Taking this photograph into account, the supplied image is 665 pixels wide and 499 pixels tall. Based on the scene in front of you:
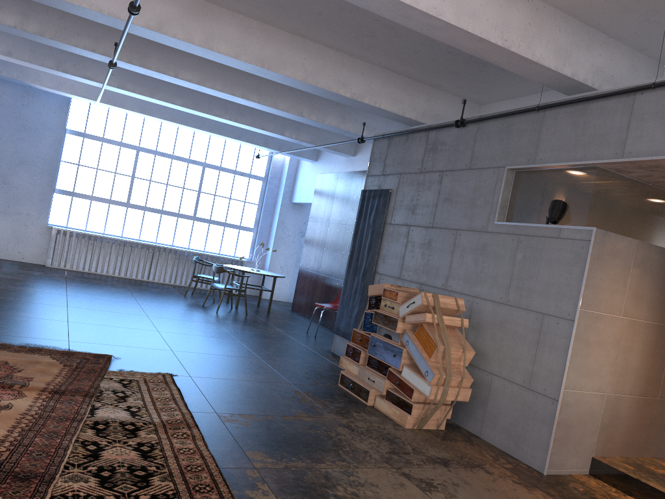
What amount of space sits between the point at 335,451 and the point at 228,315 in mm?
6368

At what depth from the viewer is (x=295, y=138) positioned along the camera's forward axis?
36.2 ft

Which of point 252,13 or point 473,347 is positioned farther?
point 252,13

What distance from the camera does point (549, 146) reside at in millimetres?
5493

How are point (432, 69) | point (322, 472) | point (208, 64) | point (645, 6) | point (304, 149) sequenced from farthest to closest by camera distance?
point (304, 149) → point (208, 64) → point (432, 69) → point (645, 6) → point (322, 472)

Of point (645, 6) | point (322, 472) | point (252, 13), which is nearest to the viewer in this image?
point (322, 472)

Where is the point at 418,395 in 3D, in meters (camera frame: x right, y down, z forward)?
(0.59, 1.27, 5.49)

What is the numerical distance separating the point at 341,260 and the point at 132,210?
539 cm

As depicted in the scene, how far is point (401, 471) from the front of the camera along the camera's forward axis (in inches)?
170

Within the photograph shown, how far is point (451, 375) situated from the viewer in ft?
17.5

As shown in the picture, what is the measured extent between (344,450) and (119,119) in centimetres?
1098

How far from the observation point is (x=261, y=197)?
14.6m

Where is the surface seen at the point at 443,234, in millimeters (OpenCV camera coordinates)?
(1018, -319, 6740)

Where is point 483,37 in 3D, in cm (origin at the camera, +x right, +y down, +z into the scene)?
(103, -184, 471)

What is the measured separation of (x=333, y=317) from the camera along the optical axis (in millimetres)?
11197

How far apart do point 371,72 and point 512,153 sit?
243 cm

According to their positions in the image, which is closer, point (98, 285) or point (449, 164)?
point (449, 164)

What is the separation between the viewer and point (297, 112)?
892 centimetres

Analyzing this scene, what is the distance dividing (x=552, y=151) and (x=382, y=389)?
289 centimetres

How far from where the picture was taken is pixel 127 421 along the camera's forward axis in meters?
4.16

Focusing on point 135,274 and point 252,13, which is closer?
point 252,13

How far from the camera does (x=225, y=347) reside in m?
7.52

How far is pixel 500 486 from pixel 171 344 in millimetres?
4373
